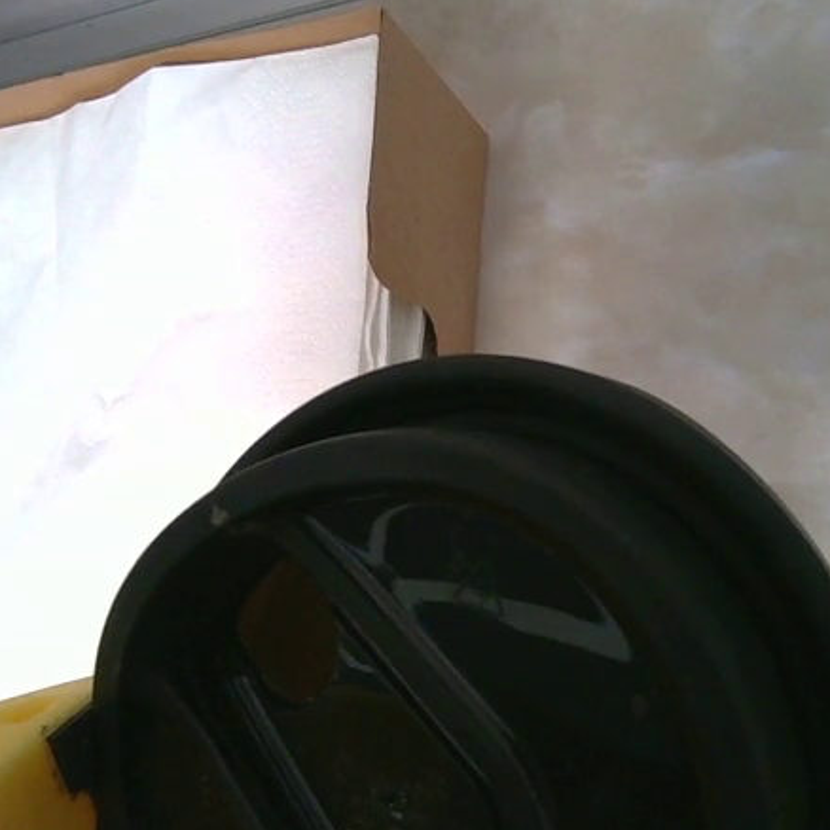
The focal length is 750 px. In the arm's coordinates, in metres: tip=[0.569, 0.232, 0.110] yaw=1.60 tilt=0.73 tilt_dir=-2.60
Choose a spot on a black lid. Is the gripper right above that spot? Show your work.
Black lid: at (499, 631)
Spot straight below the gripper: (503, 714)
Error right in the picture ~ 0.008 m
Error up in the picture ~ 0.012 m
Picture right, in the arm's axes = (cos(yaw), sin(yaw)) = (cos(1.60), sin(1.60)) = (-0.029, 1.000)
Picture up, in the arm's axes = (-sin(yaw), cos(yaw)) = (-1.000, -0.029)
Move = error right * picture right + error up * picture up = 0.008 * (-0.029, 1.000) + 0.012 * (-1.000, -0.029) = (-0.012, 0.008) m
New position = tip + move = (0.569, 0.232) + (-0.012, 0.008) = (0.557, 0.240) m
Length of the move = sqrt((-0.012)**2 + 0.008**2) = 0.014 m
Lined up (within 0.02 m)? 0.014 < 0.02, so yes
